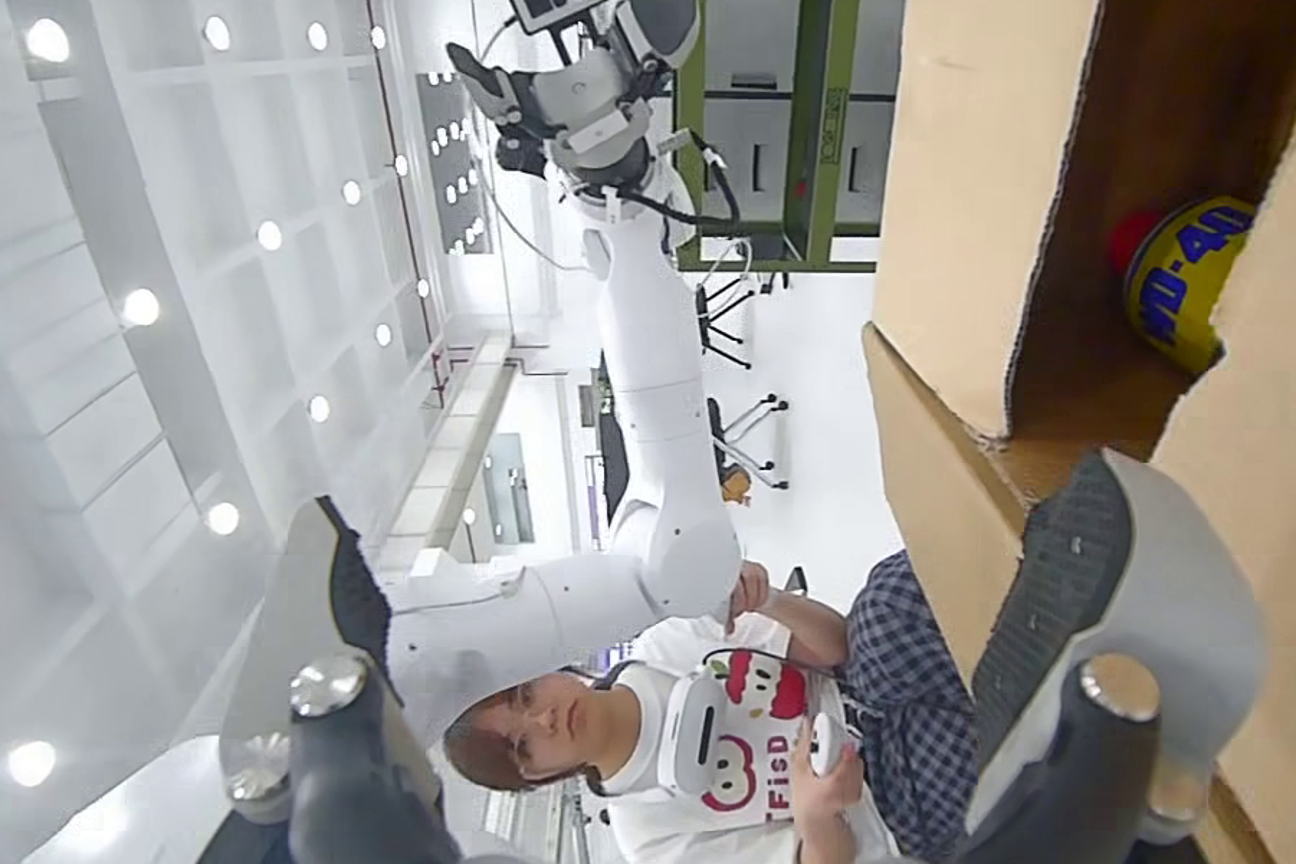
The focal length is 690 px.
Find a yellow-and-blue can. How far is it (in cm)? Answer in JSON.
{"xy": [1187, 281], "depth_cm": 24.6}
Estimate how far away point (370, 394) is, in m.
5.997
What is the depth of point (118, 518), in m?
3.938
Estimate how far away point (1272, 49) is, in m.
0.258
